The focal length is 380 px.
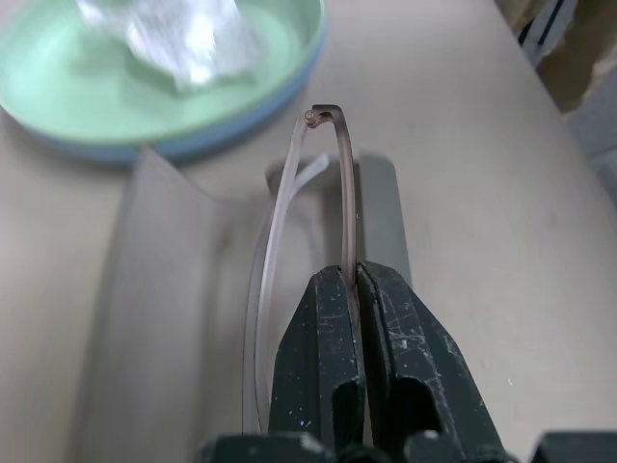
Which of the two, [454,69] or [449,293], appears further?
[454,69]

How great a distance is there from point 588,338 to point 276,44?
0.708 ft

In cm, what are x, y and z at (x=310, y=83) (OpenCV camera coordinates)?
(0.1, -8.3, 21.0)

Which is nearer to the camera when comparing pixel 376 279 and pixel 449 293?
pixel 376 279

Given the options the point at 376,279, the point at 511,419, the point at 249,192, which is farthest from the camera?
the point at 249,192

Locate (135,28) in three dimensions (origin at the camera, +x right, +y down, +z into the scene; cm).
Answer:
(-10.4, -12.3, 22.5)

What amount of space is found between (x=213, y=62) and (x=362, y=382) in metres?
0.207

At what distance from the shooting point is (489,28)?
0.234 m

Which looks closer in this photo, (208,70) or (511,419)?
(511,419)

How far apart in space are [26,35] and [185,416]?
25.3cm

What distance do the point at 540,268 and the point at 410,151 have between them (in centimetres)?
7.9

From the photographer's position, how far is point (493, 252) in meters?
0.162

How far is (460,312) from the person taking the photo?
150 mm

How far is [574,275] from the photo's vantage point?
15.5 centimetres

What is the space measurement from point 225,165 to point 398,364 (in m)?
0.153

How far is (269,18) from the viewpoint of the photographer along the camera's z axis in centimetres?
23.7

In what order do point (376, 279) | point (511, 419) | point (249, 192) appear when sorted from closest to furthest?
point (376, 279)
point (511, 419)
point (249, 192)

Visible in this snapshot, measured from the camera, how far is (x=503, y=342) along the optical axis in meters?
0.144

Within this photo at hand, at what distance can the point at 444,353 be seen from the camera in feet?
0.215

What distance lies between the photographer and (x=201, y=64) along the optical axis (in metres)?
0.216

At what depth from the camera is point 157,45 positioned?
0.221m

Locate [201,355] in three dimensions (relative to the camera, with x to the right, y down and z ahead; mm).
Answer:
(-41, 47, 145)

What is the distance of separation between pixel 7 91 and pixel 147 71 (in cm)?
7.5
